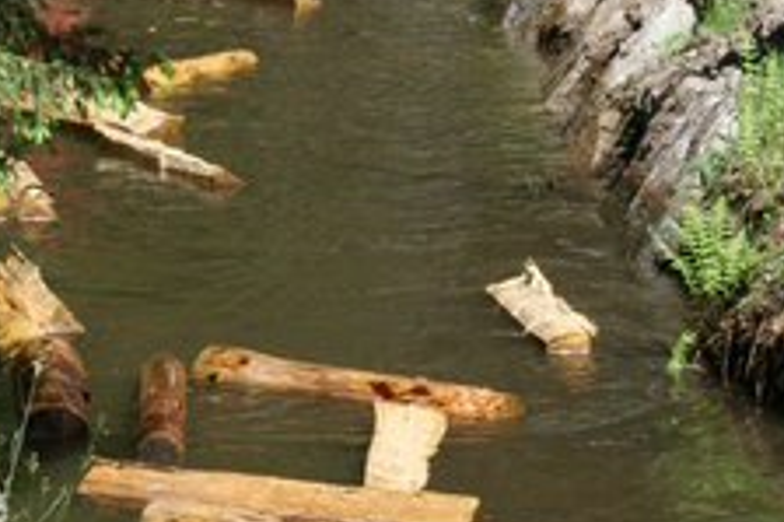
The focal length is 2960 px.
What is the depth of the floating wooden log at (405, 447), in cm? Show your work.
Endpoints: (405, 399), (405, 495)
Physical span ≈ 28.2 cm
Apparent span = 495 - 399 = 96 px
Depth = focal length · physical span / apparent span = 2960 · 28.2 / 96 = 869.5 cm
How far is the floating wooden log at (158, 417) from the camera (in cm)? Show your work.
Endpoints: (161, 355), (161, 465)
Physical span ≈ 32.8 cm
Apparent span = 465 - 355 = 110 px
Depth = focal length · physical span / apparent span = 2960 · 32.8 / 110 = 882.6 cm
